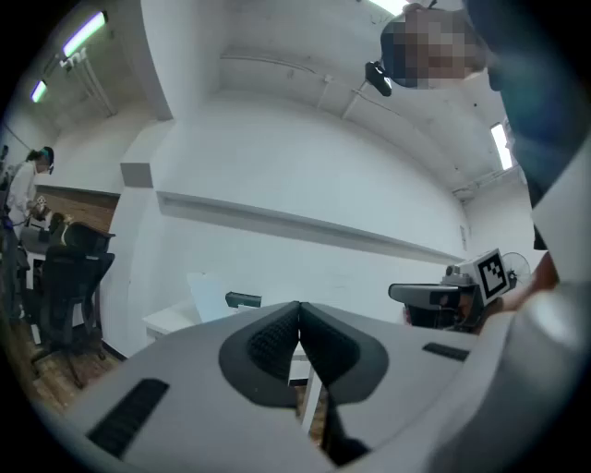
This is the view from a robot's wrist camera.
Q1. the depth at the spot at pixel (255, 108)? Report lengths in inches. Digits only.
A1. 47.1

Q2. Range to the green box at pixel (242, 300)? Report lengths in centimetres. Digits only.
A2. 84.3

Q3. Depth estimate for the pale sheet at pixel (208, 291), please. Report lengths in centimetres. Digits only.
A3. 60.0

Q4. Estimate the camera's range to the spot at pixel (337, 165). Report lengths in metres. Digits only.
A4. 1.263

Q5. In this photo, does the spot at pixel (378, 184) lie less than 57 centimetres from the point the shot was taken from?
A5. nope

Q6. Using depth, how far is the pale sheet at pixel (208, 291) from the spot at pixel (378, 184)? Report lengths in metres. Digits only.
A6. 1.762

